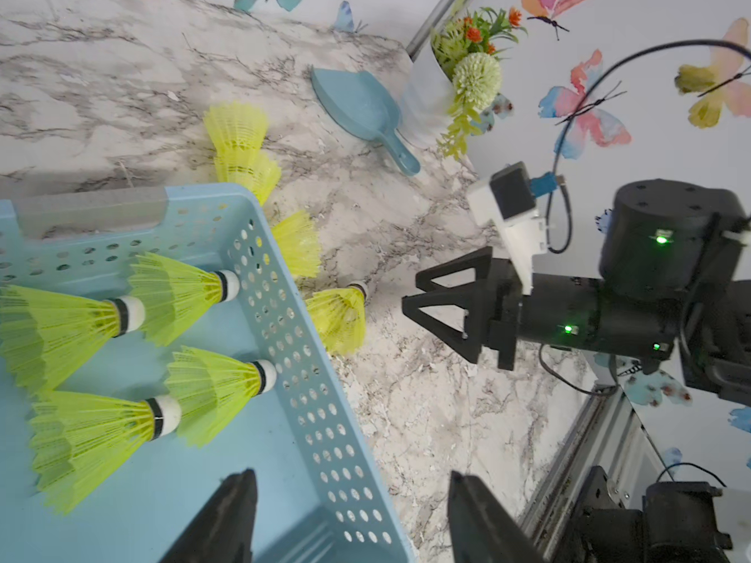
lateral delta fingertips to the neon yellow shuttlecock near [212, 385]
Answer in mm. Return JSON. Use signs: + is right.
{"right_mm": -97}

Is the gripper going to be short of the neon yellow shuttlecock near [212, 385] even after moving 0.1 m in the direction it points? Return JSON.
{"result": true}

